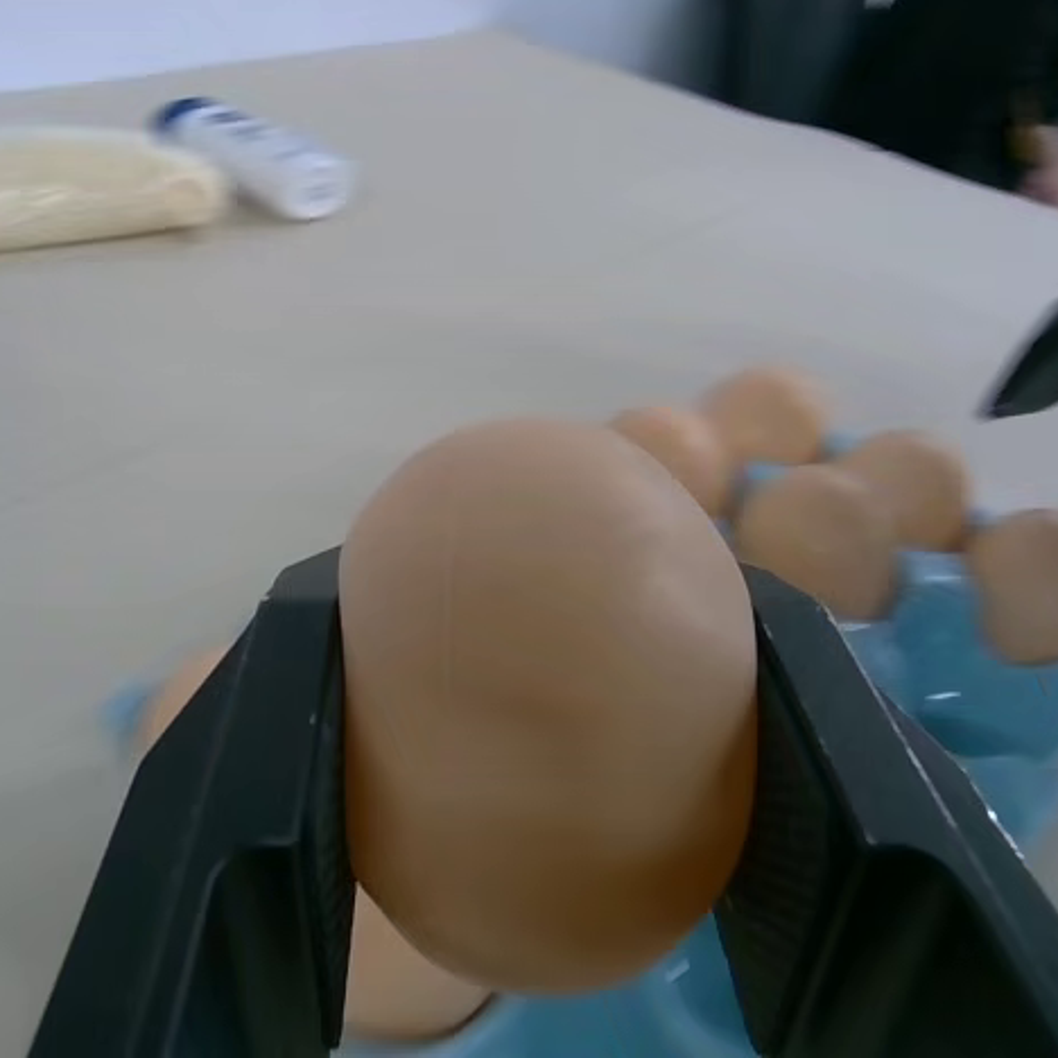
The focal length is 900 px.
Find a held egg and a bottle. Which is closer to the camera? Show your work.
Held egg: at (548, 699), depth ≈ 6.6 cm
Bottle: at (256, 161), depth ≈ 43.4 cm
Comparison: 6.6 < 43.4
Closer to the camera: held egg
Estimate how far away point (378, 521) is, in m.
0.076
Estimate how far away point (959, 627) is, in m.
0.221
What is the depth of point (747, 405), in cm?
29.2
